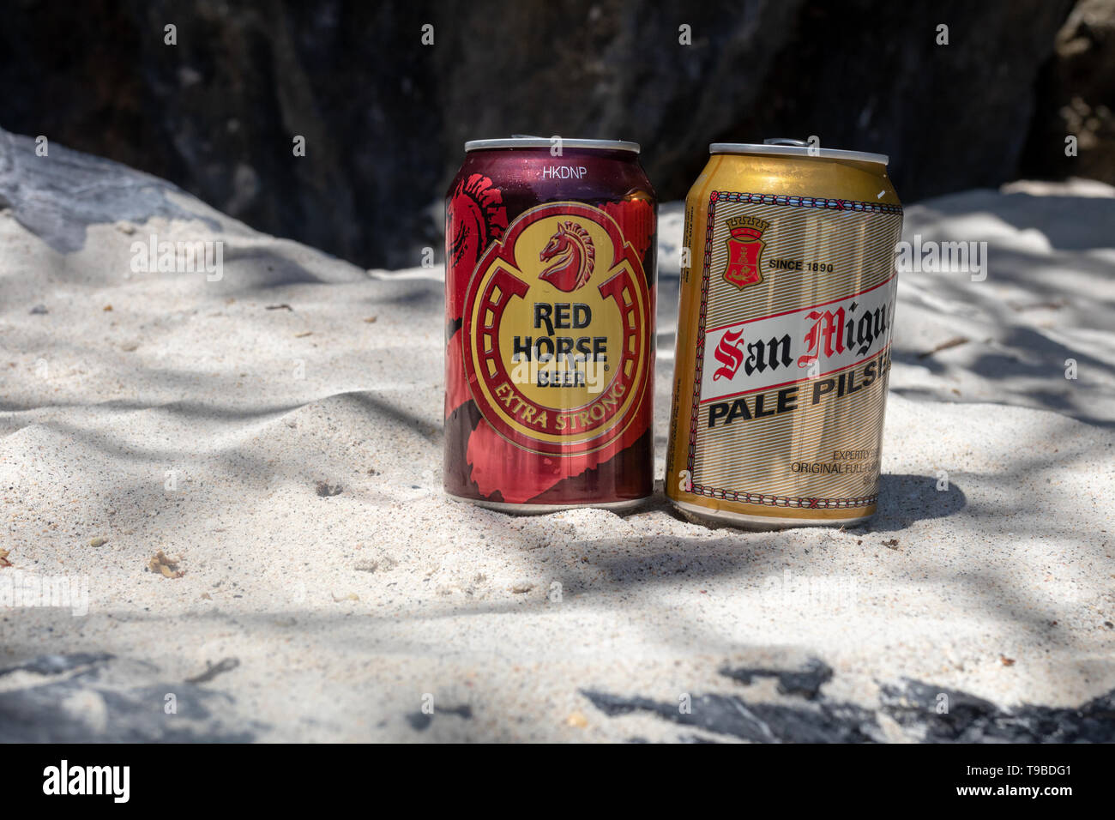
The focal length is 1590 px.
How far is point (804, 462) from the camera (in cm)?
48.4
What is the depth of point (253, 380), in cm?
61.5
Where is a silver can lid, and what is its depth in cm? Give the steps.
Location: (550, 143)
Edges: (465, 143), (636, 145)
Span in pixels = √((636 − 465)² + (145 − 143)²) = 171 px
Real span ≈ 5.2 cm
Distance from the camera = focal length × real span / span in pixels = 1590 × 5.2 / 171 = 48.4 cm
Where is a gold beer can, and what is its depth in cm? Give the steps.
Location: (783, 337)
Edges: (766, 527), (799, 143)
Span in pixels = √((799 − 766)² + (527 − 143)²) = 385 px
Real span ≈ 11.8 cm
Distance from the camera = focal length × real span / span in pixels = 1590 × 11.8 / 385 = 48.7 cm
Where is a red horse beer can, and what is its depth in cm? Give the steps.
Location: (549, 325)
Edges: (549, 509), (556, 137)
Span in pixels = √((556 − 549)² + (509 − 137)²) = 372 px
Real span ≈ 11.5 cm
Distance from the camera = focal length × real span / span in pixels = 1590 × 11.5 / 372 = 49.2 cm
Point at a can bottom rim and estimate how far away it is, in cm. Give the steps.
Location: (758, 521)
Edges: (672, 503), (868, 519)
Span in pixels = √((868 − 672)² + (519 − 503)²) = 197 px
Real span ≈ 6.1 cm
Distance from the camera = focal length × real span / span in pixels = 1590 × 6.1 / 197 = 49.2 cm
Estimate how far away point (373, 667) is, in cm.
39.3
